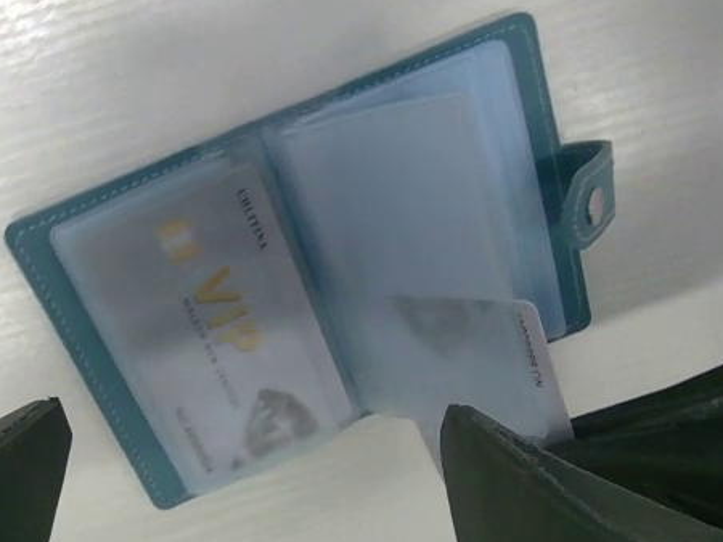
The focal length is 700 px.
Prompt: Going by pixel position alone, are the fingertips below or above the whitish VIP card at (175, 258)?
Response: below

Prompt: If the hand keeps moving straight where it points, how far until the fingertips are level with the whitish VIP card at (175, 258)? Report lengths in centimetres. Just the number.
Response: 5.8

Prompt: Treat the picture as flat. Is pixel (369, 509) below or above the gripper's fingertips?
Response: below

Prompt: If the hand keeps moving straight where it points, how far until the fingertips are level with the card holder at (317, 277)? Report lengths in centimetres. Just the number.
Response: 6.3

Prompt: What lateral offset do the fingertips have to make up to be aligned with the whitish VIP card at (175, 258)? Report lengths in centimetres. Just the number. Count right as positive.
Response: -2.4

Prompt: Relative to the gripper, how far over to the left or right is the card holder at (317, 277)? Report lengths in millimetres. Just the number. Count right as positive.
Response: +16

